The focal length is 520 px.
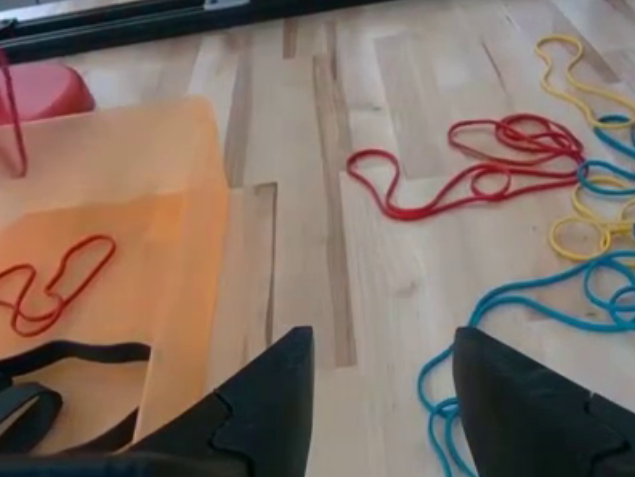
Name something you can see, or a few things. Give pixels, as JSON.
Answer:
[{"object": "red band", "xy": [58, 293]}]

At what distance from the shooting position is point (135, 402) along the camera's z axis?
257mm

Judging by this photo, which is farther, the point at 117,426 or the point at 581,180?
the point at 581,180

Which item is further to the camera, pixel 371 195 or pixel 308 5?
pixel 308 5

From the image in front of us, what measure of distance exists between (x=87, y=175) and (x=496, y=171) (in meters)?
0.279

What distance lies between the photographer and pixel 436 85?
0.419 meters

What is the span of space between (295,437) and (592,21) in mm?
500

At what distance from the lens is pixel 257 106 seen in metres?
0.443

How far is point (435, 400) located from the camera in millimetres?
231

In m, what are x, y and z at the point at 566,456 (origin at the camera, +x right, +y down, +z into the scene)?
(0.031, 0.027, 0.061)

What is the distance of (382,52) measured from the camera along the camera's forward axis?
1.551 feet

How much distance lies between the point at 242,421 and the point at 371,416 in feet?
0.587

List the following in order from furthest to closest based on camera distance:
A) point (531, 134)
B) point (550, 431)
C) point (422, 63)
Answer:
point (422, 63), point (531, 134), point (550, 431)

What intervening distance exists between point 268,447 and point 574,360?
0.213m

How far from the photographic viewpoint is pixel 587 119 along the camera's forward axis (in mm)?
357

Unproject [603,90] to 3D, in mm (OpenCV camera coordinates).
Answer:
(212, -109, 378)

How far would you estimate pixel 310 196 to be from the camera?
34.9 centimetres

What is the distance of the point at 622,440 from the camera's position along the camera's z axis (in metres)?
0.059
